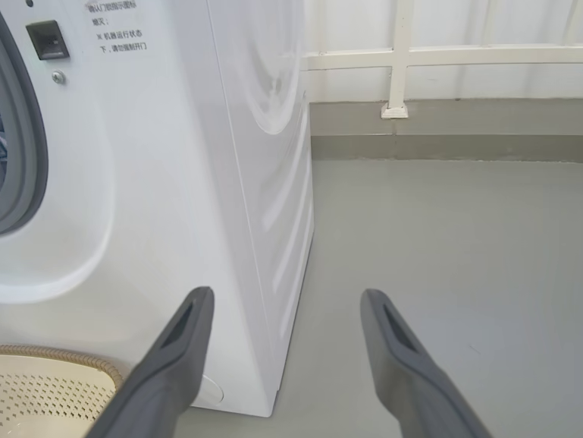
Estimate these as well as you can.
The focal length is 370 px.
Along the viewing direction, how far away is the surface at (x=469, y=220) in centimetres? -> 73.4
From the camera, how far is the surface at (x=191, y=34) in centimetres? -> 20.3
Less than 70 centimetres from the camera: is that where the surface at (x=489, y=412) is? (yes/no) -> Yes
